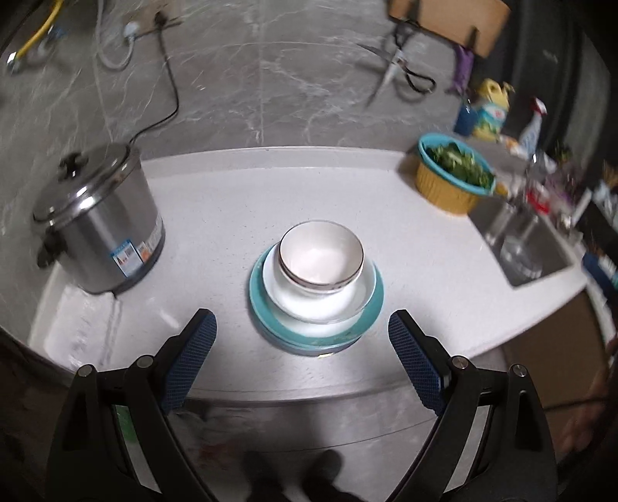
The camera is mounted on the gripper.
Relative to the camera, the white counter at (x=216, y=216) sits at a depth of 54.0 centimetres.
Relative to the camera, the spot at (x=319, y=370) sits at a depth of 36.2 centimetres.
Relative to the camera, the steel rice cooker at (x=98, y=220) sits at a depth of 29.9 centimetres.
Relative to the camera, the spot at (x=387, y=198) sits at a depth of 61.7 centimetres.
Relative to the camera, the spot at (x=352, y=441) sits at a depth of 92.1 centimetres.
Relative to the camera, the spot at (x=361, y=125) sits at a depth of 61.4 centimetres.
